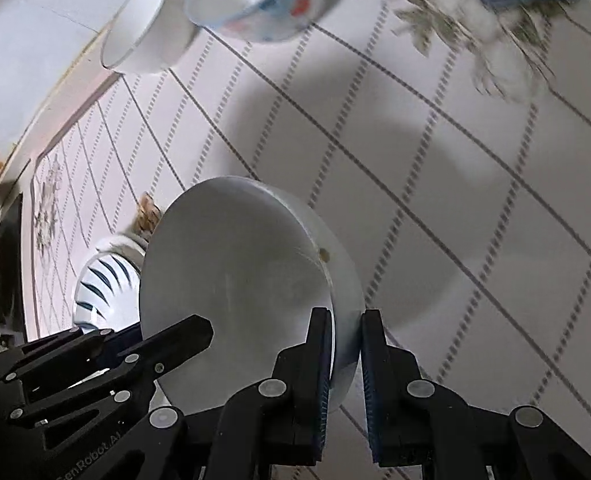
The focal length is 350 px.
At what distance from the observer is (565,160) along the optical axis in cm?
15.2

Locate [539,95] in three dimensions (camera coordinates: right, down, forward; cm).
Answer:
(13.9, -8.5, 15.9)

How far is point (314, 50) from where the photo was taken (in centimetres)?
24.0

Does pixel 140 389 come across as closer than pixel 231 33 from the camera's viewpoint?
Yes

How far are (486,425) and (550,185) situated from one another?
0.154 metres

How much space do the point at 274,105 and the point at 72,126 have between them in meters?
0.423

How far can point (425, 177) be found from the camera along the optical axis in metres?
0.195

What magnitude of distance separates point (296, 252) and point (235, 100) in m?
0.171

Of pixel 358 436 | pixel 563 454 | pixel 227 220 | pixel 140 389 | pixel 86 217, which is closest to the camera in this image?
pixel 563 454

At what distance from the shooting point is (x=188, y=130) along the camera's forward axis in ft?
0.998

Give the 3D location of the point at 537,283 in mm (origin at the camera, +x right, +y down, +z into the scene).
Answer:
(130, 25, 159)

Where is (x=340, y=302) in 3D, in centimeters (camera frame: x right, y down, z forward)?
(1.4, 1.9, 10.6)

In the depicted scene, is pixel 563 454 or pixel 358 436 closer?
pixel 563 454

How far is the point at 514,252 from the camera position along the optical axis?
0.548 ft

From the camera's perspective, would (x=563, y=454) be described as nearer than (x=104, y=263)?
Yes

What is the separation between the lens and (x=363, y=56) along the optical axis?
0.719 ft

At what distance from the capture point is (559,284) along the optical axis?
0.152 meters

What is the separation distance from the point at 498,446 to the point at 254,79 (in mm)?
284

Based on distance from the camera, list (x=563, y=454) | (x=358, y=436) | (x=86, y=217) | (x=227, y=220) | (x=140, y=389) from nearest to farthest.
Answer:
1. (x=563, y=454)
2. (x=140, y=389)
3. (x=227, y=220)
4. (x=358, y=436)
5. (x=86, y=217)

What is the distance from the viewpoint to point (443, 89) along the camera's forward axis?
19.0 centimetres

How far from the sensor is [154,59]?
0.305m

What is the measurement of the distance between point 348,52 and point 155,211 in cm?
22.0
